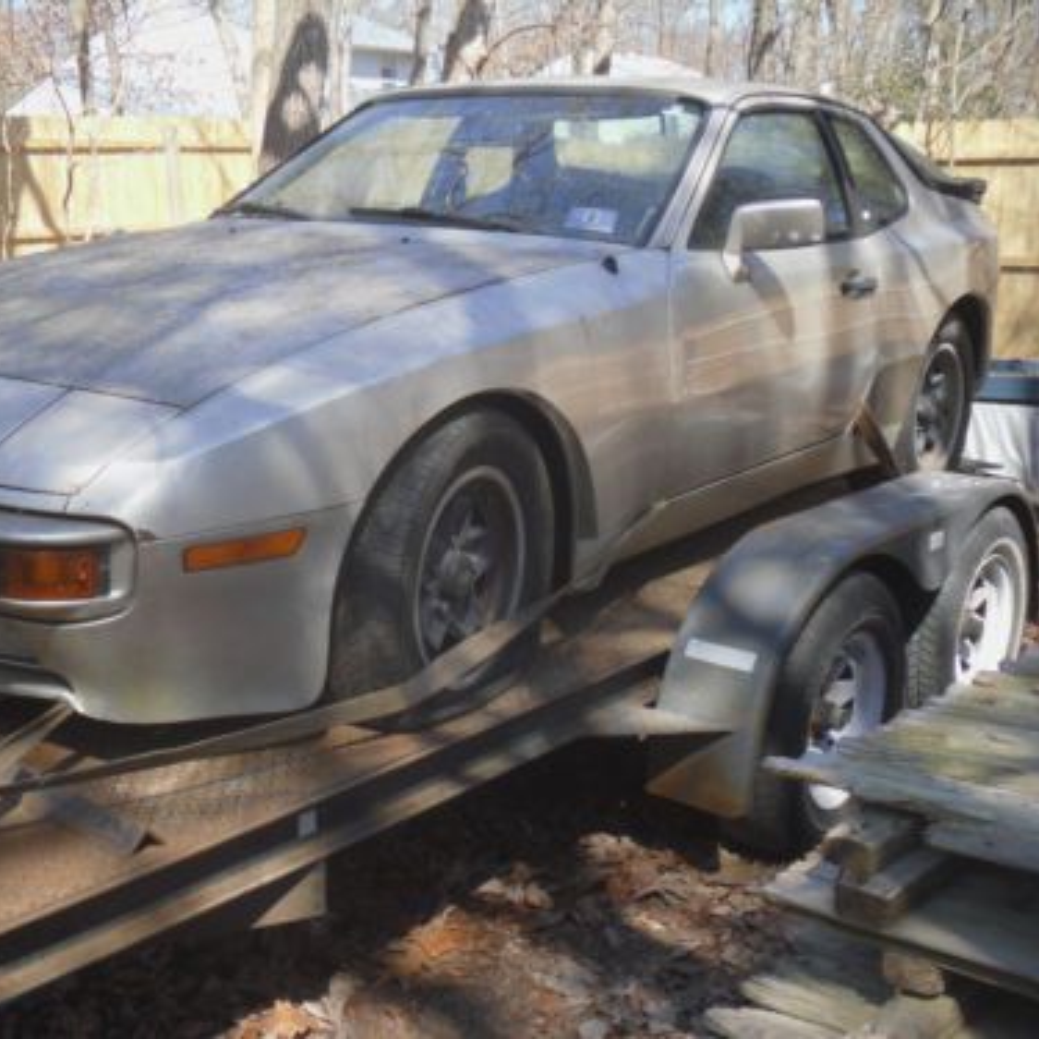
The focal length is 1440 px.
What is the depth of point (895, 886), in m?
2.553
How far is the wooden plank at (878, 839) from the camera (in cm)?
260.7
